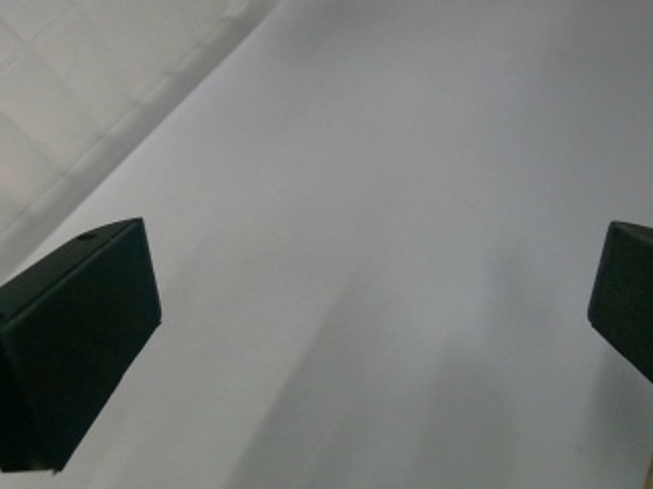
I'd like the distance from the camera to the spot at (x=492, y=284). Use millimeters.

It's about 137 mm away.

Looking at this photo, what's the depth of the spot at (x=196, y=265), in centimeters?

Estimated at 16.6 cm.

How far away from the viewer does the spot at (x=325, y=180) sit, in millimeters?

175 mm from the camera.

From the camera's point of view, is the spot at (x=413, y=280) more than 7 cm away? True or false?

True

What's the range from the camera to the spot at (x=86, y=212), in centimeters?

That's 19.4 cm.

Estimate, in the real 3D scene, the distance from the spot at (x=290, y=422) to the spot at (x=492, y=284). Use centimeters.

About 7.4 cm.

